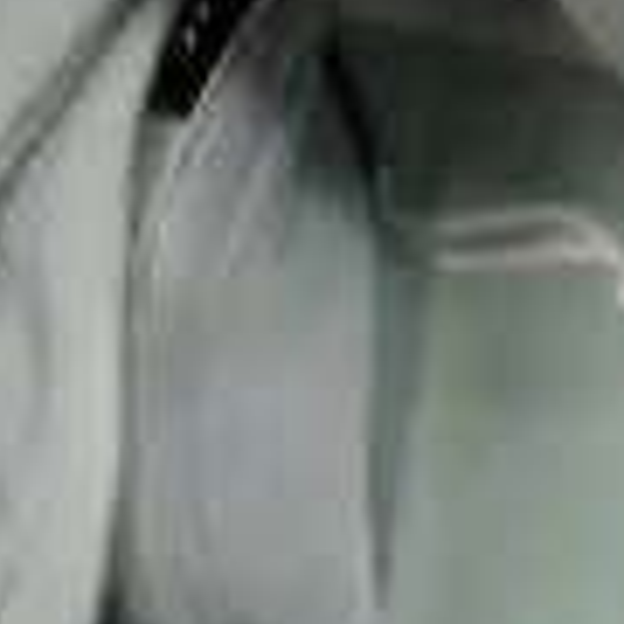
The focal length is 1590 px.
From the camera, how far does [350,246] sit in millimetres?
184

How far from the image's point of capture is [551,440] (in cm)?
18.0

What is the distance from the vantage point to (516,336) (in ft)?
0.59

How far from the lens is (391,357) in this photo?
186mm

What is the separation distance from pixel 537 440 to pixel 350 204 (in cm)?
3.4

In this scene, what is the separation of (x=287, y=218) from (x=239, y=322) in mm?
14

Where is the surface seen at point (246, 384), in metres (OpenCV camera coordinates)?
(-0.008, 0.009, 0.192)

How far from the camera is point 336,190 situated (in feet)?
0.59

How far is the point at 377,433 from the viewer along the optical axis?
19.0 centimetres

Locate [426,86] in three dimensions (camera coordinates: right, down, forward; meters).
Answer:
(0.012, -0.023, 0.175)

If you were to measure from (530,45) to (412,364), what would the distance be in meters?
0.04

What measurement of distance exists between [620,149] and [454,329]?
0.089ft

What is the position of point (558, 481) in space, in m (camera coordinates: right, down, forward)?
(0.028, 0.019, 0.182)

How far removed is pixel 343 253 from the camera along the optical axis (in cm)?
18.4

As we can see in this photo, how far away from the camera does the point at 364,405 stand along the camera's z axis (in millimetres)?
190

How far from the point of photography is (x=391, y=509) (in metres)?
0.19
